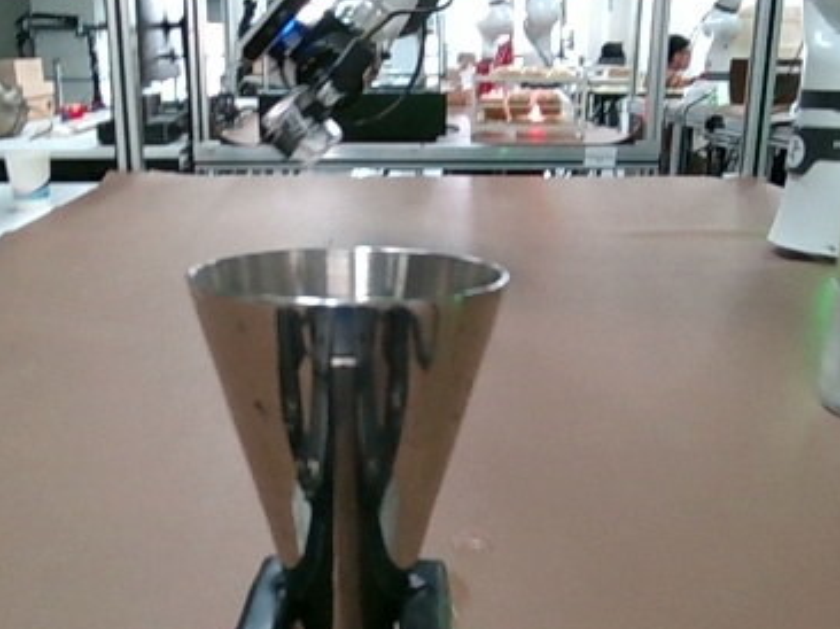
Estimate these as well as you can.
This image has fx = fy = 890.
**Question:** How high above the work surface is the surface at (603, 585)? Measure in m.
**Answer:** ~0.000 meters

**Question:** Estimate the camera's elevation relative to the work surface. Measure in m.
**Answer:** ~0.225 meters

